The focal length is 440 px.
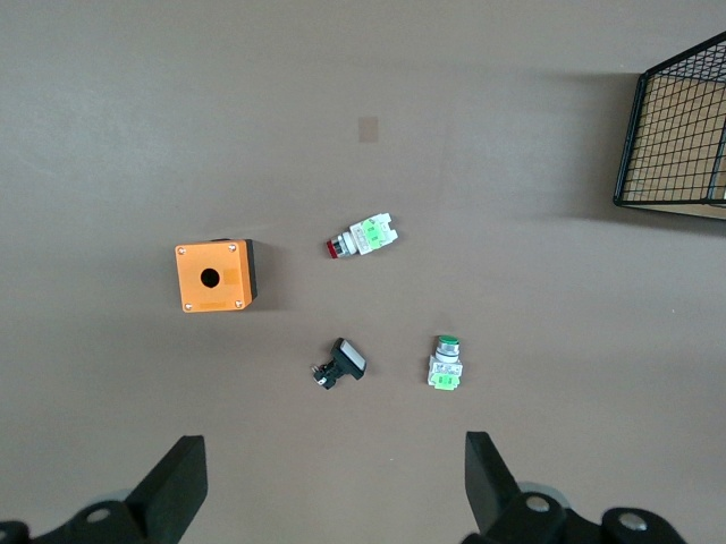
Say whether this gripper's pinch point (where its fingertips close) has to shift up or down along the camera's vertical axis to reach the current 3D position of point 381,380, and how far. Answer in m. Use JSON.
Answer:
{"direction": "down", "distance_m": 0.074}

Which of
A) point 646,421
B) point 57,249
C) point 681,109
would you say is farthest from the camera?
point 646,421

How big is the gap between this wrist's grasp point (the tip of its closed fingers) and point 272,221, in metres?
0.41

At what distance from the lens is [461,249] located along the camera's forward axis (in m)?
0.55

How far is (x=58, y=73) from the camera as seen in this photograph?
51.2 cm

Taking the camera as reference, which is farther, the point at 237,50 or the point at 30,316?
the point at 30,316

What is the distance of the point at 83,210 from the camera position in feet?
1.77

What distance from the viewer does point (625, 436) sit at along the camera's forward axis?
1.960 ft

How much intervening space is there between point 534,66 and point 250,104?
1.118ft

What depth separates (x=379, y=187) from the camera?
1.767 ft

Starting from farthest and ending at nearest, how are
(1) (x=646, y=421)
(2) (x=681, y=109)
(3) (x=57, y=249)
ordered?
(1) (x=646, y=421) > (3) (x=57, y=249) > (2) (x=681, y=109)

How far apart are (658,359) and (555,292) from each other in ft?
0.56

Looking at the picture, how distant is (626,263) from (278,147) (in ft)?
1.51

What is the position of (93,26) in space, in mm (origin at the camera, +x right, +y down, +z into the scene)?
(-316, -290, 505)

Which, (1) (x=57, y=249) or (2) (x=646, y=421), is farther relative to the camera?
(2) (x=646, y=421)

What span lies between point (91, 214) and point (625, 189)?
660mm

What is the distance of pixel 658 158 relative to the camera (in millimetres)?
501

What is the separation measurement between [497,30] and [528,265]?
0.28 m

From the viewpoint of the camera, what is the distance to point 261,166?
1.748 feet

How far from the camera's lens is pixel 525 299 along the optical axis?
0.56 meters

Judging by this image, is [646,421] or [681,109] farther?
[646,421]

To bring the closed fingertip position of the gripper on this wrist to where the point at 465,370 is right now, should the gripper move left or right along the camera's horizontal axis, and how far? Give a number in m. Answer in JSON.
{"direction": "right", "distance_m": 0.141}

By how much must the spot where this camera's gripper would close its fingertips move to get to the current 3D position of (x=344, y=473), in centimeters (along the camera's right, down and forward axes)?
(-2.0, 20.8, 43.8)

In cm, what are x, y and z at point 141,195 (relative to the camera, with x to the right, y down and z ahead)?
(-27.7, -10.0, 53.7)

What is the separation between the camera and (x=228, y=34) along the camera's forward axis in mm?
508

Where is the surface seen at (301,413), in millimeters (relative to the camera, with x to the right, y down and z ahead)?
(-87, 182, 587)

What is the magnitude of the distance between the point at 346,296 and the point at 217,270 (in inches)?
6.34
